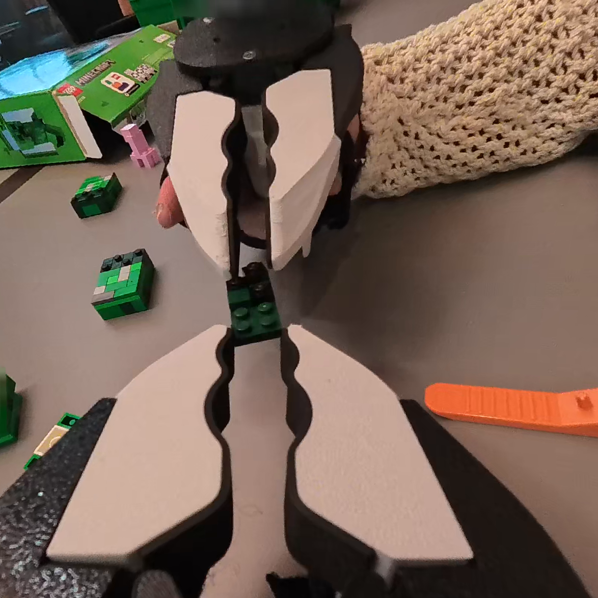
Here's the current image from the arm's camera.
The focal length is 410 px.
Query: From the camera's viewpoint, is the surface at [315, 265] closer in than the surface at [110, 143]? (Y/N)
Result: Y
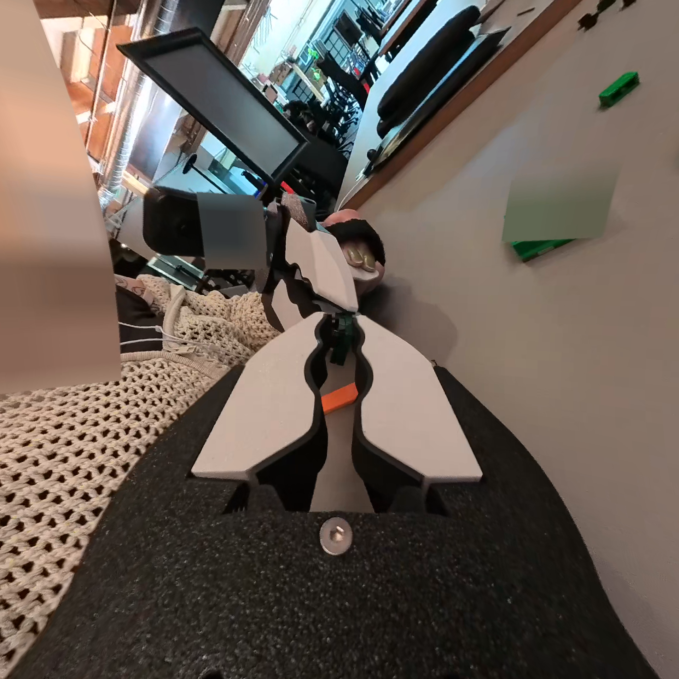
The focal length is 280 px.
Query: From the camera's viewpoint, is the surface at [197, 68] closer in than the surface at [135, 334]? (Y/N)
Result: N
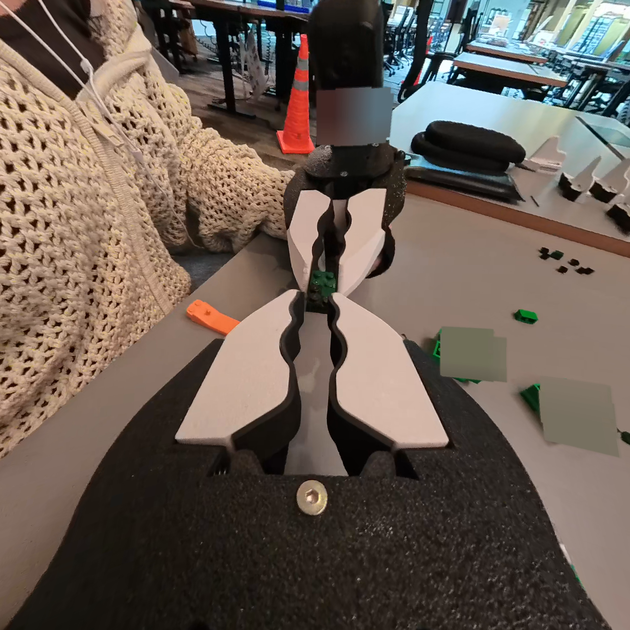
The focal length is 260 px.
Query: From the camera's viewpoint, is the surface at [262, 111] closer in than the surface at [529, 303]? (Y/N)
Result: N
